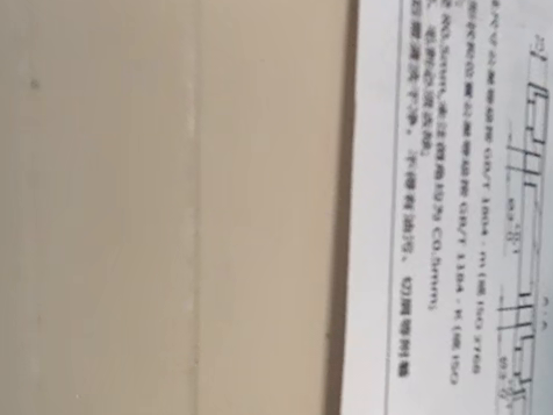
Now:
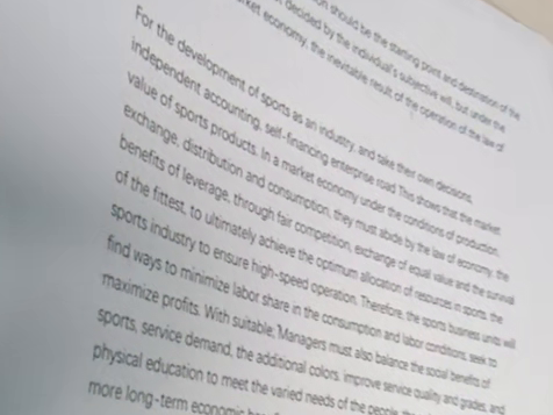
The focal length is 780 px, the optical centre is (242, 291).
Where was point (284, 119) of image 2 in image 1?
out of view
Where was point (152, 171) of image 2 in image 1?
out of view
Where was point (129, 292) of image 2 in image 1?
out of view
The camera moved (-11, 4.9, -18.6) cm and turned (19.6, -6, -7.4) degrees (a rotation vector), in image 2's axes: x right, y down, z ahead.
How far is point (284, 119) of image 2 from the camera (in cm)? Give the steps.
In image 1: out of view, so can't triangulate
Depth ≈ 19.2 cm
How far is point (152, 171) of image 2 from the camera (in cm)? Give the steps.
In image 1: out of view, so can't triangulate
Depth ≈ 16.7 cm
